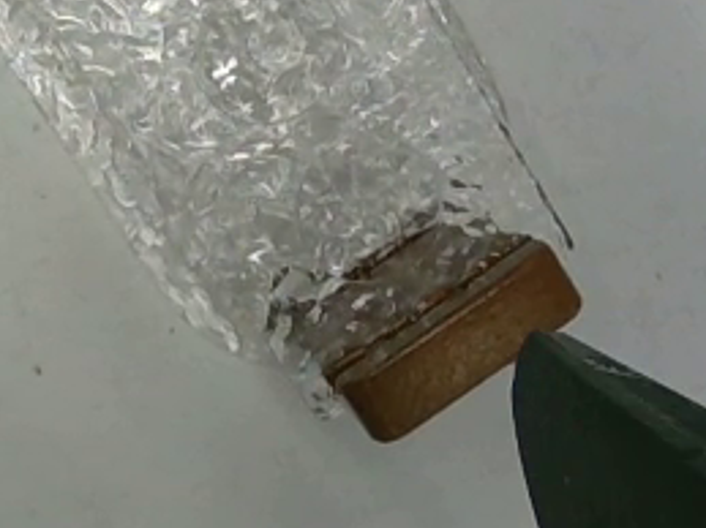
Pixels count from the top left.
camera-to-spot at (388, 311) distance	25.8cm
distance from camera to the spot at (699, 507)	10.1cm
measured depth of the spot at (437, 273)	26.1cm
sensor-to-spot at (298, 240) distance	32.2cm
the spot at (331, 317) vs the spot at (641, 129) farther	the spot at (641, 129)
the spot at (661, 12) depth from viewpoint	33.8cm
the spot at (641, 129) → the spot at (298, 240) length	11.2cm
